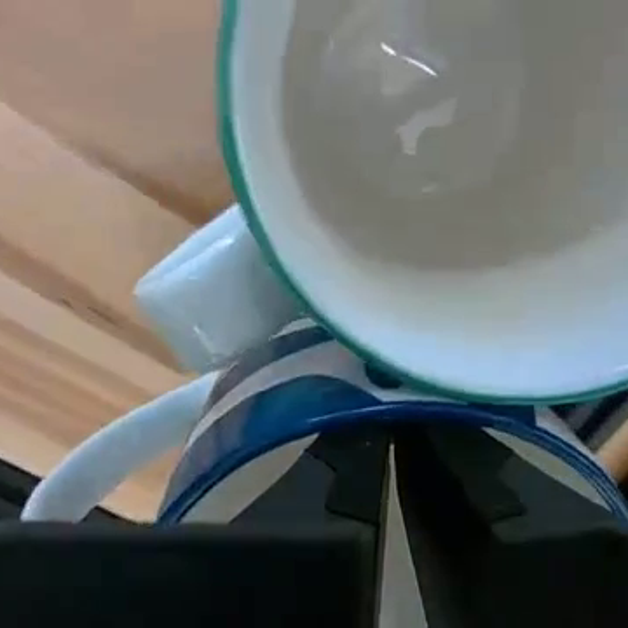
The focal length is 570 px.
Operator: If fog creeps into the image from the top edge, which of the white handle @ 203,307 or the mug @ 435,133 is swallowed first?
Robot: the mug
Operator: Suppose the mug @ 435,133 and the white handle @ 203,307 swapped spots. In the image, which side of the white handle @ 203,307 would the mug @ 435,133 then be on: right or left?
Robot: left
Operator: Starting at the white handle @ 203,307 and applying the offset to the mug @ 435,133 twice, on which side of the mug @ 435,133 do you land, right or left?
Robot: right
